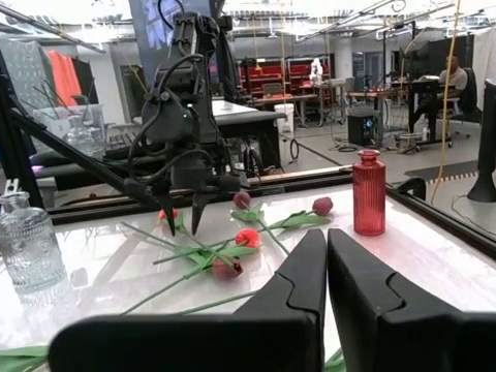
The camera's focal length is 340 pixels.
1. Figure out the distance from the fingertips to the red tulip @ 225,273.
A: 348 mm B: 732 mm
A: 348 mm
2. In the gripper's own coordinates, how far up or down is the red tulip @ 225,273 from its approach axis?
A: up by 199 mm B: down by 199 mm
B: down by 199 mm
